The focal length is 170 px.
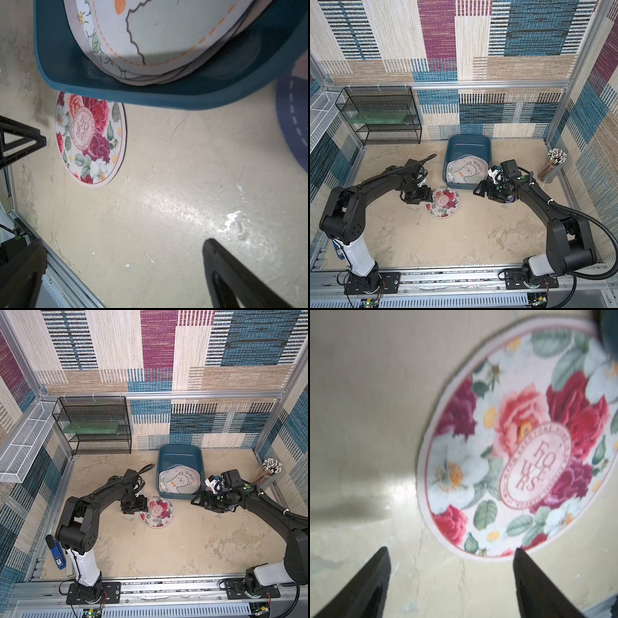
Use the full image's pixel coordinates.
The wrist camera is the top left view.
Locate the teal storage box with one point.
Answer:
(147,93)

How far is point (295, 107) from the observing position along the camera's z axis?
0.145 m

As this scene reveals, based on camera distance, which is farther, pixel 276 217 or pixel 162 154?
pixel 162 154

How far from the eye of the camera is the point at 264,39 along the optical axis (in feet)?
0.470

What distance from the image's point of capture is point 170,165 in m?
0.204

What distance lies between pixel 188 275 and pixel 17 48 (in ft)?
1.754

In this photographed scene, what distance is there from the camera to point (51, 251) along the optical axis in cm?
39.6

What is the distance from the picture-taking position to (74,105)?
0.912ft

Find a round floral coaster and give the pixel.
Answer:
(91, 141)

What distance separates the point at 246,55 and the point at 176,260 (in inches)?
8.16

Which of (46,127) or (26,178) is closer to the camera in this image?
(46,127)

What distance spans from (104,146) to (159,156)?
0.092m

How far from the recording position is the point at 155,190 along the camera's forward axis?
0.714 ft

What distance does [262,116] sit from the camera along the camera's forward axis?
0.157 m

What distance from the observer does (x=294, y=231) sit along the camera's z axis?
158mm

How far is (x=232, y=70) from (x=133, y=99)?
87mm

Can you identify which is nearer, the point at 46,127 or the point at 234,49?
the point at 234,49

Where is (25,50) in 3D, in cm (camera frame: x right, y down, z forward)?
(-28.6, -21.7, 34.0)

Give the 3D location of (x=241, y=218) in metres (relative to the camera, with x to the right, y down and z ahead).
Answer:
(0.078, 0.055, 0.176)
